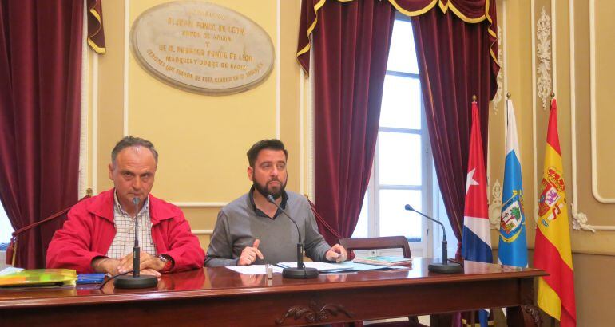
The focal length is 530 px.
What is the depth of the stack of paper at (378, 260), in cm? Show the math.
Opposite edges: (352, 261), (411, 261)
Real size parallel to the image plane ≈ 25.9 cm
Apparent size = 411 - 352 = 59 px
Distance = focal length * real size / apparent size = 530 * 25.9 / 59 = 232.7 cm
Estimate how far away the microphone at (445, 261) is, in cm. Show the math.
Opposite edges: (408, 204), (436, 273)
Real size parallel to the image plane ≈ 29.1 cm
Apparent size = sqrt((436 - 408)^2 + (273 - 204)^2) = 74 px
Distance = focal length * real size / apparent size = 530 * 29.1 / 74 = 208.4 cm
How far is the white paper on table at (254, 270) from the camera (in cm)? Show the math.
Opposite edges: (226, 268), (282, 268)
Real size parallel to the image plane ≈ 21.8 cm
Apparent size = 282 - 226 = 56 px
Distance = focal length * real size / apparent size = 530 * 21.8 / 56 = 206.3 cm
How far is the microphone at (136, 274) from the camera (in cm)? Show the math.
Opposite edges: (136, 197), (135, 289)
Real size parallel to the image plane ≈ 27.8 cm
Apparent size = sqrt((136 - 135)^2 + (289 - 197)^2) = 92 px
Distance = focal length * real size / apparent size = 530 * 27.8 / 92 = 160.2 cm
